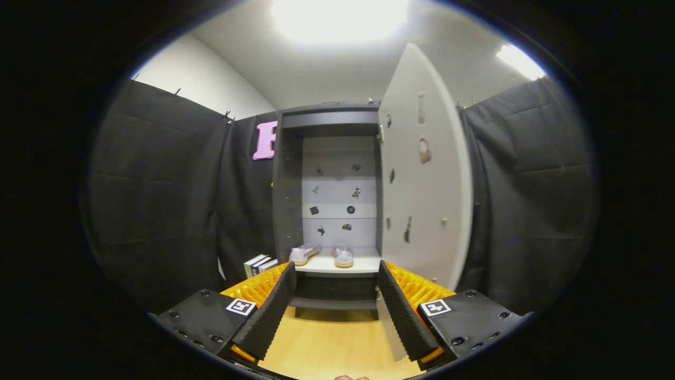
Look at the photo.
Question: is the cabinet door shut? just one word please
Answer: no

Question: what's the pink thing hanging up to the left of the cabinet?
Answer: it's a pink letter that looks like an f or an e.

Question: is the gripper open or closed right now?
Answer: the gripper is open, with its two fingers apart.

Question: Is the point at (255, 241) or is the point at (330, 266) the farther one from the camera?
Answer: Looks like the point at (255, 241).

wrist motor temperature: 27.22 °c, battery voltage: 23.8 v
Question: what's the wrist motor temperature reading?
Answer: 27.22 °c

